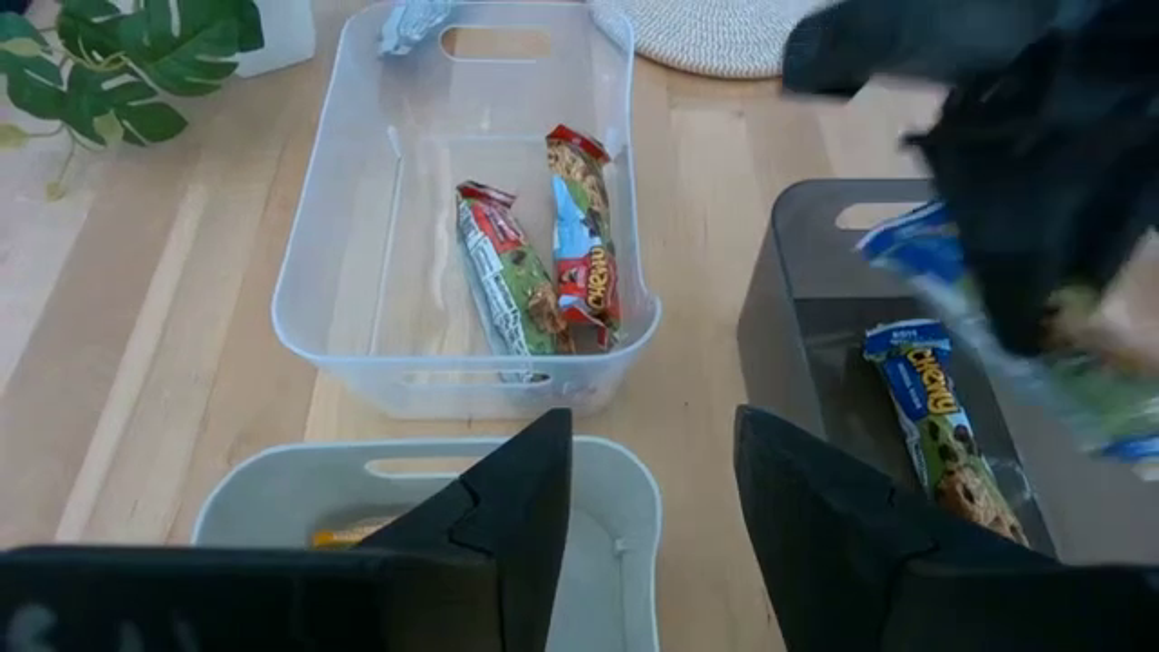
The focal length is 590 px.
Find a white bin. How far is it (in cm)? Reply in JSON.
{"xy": [440, 118], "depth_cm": 36.3}
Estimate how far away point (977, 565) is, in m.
0.054
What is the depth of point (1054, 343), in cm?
16.8
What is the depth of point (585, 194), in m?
0.303
